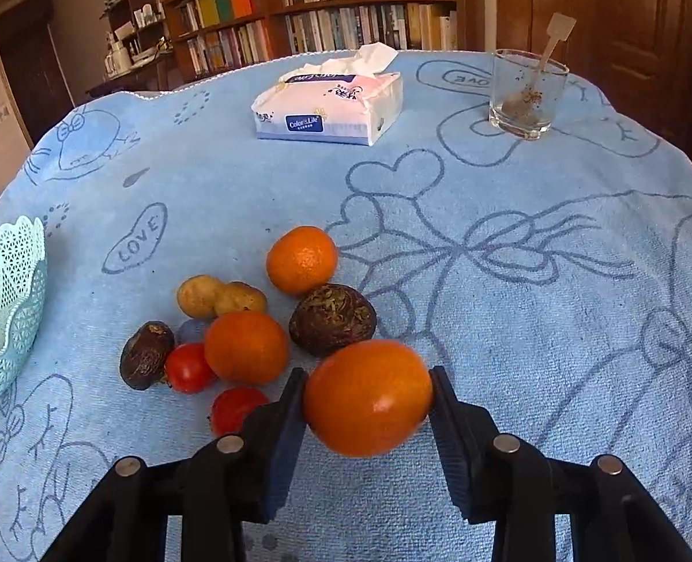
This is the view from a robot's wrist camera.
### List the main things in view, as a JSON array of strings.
["gripper jaws", "orange fruits", "small red fruits", "dark purplish-brown fruits", "small tan round items", "small bluish round item", "tissue pack", "glass with a stick in it", "mint lattice basket", "blue cloth", "bookshelves with books"]

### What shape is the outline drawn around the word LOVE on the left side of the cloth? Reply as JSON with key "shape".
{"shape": "heart"}

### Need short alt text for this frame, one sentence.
A two-jaw gripper at an orange fruit above a blue patterned cloth, with more produce nearby.

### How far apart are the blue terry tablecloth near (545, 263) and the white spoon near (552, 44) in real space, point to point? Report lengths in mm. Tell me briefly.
It comes to 254 mm.

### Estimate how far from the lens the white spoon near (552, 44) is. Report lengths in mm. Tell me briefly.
Around 254 mm.

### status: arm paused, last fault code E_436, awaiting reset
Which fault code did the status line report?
E_436

